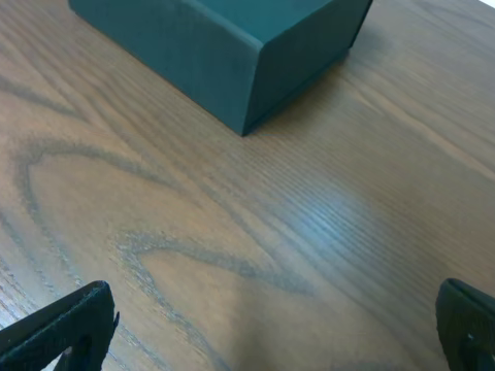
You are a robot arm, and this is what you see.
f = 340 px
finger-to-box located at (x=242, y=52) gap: 6.1 inches
